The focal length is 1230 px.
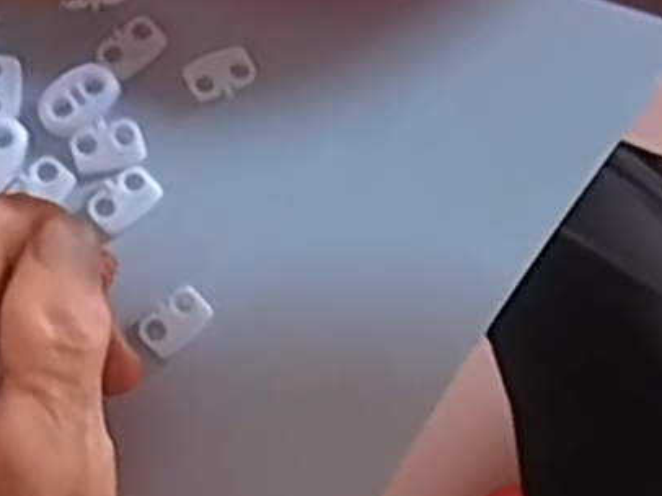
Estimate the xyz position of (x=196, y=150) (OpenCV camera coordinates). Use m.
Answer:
(-0.035, -0.025, 0.318)

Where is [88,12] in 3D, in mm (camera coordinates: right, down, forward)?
(-65, -63, 325)

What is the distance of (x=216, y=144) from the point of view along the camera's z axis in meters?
0.319

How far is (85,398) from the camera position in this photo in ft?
0.769

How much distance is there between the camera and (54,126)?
313 millimetres

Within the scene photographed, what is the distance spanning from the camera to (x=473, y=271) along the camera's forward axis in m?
0.316

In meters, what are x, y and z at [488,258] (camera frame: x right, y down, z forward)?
(0.040, 0.003, 0.315)

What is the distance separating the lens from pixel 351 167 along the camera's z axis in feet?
1.041

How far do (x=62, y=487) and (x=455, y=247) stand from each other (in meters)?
0.129

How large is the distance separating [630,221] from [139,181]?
1.064ft

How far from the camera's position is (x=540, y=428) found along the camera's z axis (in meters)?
0.554

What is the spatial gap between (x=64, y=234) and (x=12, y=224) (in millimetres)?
11

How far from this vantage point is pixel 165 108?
0.322 m

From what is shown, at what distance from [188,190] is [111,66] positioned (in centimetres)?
4.0

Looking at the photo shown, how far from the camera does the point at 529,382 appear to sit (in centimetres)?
56.7

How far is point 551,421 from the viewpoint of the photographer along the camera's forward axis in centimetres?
55.1

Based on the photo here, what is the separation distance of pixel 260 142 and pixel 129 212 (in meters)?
0.038
